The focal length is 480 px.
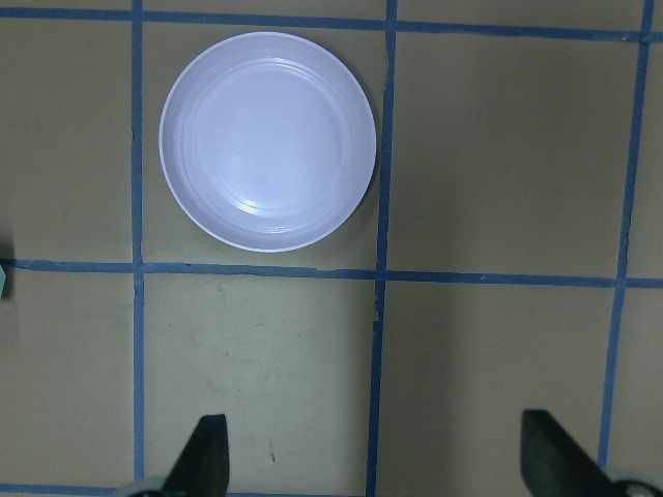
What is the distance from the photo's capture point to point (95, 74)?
465mm

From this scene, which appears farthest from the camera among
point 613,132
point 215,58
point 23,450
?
point 23,450

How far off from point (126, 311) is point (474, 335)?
355 mm

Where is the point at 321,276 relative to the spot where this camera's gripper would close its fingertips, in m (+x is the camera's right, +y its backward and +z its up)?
(-0.025, -0.325, 0.031)

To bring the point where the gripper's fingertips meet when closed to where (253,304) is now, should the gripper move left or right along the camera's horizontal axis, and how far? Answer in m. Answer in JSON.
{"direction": "left", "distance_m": 0.095}

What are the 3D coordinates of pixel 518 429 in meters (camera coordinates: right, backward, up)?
(0.192, -0.501, -0.187)

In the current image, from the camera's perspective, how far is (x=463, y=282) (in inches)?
19.11

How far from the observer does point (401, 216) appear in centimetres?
47.8

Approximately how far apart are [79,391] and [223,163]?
0.920 feet

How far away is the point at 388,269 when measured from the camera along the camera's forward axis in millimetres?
484

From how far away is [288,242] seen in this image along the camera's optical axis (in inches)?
18.20

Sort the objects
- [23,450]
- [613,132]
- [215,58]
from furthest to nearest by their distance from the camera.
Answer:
[23,450] > [613,132] > [215,58]

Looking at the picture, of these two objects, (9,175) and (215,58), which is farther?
(9,175)

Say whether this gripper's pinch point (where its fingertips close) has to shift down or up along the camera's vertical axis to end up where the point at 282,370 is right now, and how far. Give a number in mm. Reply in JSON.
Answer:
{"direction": "down", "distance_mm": 66}

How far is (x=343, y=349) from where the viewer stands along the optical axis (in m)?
0.492

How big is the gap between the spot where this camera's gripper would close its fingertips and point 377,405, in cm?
35.5

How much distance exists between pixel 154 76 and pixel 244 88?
9.0 cm

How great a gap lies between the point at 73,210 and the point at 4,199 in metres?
0.069

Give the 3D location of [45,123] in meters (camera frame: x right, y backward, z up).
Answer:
(-0.283, -0.469, 0.124)

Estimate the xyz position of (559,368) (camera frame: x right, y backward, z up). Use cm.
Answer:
(23.2, -49.4, -12.1)

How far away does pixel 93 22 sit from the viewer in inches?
18.10

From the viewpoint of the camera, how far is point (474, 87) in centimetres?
46.6

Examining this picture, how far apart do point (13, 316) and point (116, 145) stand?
0.672ft

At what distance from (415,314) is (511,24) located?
29.7cm

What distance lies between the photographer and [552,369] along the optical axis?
19.47 inches

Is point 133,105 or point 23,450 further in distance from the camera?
point 23,450

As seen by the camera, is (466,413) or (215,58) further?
(466,413)
